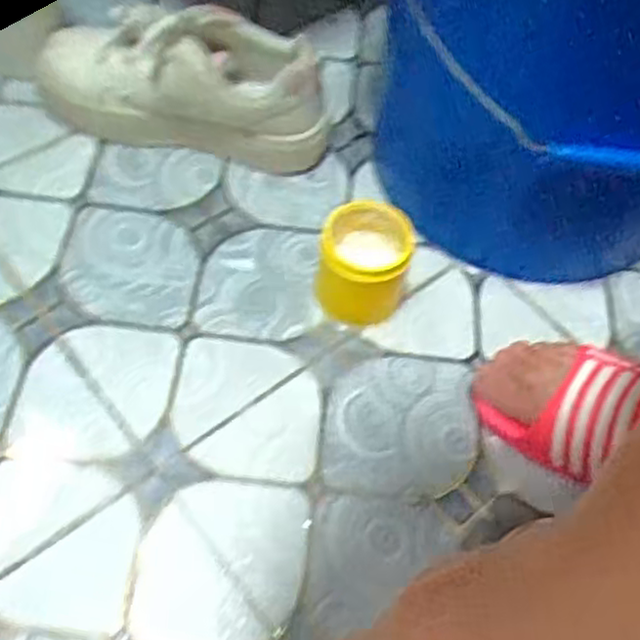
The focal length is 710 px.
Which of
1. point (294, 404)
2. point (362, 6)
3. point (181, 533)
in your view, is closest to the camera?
point (181, 533)

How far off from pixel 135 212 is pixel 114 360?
0.14 meters

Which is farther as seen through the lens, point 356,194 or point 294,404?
point 356,194

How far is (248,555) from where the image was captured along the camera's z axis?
43.8 centimetres

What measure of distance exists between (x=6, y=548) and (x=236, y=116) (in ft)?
1.15

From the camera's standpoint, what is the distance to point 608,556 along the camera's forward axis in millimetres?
192

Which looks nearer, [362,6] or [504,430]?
[504,430]

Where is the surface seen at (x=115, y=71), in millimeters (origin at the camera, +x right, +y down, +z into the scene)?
(-162, -197, 564)

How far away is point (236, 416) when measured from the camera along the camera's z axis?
19.20 inches

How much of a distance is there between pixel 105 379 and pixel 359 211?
0.705 feet

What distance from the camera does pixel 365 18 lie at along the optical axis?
73.1 cm

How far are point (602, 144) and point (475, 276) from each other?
0.16m

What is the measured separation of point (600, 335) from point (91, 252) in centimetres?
39.9

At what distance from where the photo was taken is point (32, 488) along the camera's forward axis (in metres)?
0.45

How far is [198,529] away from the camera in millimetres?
444

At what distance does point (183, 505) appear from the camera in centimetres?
45.1

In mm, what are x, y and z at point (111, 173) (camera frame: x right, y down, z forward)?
(-173, -122, 590)

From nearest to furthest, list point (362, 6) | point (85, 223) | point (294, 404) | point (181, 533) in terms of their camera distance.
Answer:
point (181, 533), point (294, 404), point (85, 223), point (362, 6)

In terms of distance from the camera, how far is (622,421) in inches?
18.26

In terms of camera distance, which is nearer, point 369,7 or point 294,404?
point 294,404

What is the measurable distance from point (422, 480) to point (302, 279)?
181 millimetres

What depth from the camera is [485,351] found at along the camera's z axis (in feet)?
1.73

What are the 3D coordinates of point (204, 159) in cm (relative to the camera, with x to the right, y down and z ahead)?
(-9.8, -13.7, 60.7)
